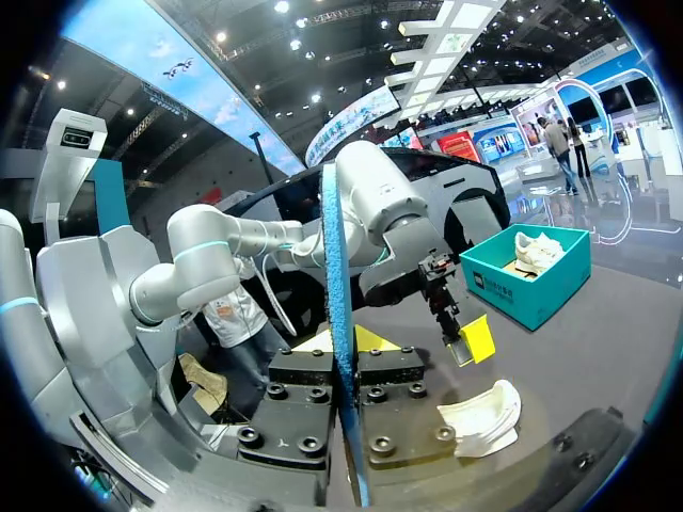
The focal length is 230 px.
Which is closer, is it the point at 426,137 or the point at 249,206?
the point at 249,206

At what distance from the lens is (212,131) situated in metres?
4.83

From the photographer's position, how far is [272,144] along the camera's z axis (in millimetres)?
5939

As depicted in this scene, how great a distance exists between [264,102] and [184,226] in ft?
19.89

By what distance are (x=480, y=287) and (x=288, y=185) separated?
257.3 centimetres

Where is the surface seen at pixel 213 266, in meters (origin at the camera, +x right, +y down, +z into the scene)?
(-0.242, 0.037, 0.362)

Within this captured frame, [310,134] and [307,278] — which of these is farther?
[310,134]

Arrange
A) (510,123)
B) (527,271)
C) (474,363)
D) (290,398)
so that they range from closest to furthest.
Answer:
1. (290,398)
2. (474,363)
3. (527,271)
4. (510,123)

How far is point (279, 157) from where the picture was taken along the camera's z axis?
6246 millimetres

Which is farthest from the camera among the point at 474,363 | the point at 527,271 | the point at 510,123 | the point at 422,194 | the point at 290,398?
the point at 510,123

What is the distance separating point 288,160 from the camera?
6370 mm

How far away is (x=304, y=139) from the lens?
640.6 cm

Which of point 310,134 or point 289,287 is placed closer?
point 289,287

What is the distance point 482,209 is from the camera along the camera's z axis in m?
0.74

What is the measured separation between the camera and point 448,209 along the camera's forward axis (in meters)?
2.62

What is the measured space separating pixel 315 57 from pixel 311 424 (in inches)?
237.84

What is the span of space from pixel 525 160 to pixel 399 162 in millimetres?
5211

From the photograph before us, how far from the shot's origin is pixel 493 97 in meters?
5.50

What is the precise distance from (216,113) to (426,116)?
249.01 inches

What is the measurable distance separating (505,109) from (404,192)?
9160 mm

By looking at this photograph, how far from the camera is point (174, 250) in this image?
0.34m

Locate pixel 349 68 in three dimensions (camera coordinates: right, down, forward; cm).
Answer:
(8.4, -464.8, 461.0)

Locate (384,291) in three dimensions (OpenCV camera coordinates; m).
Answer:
(0.042, 0.050, 0.243)
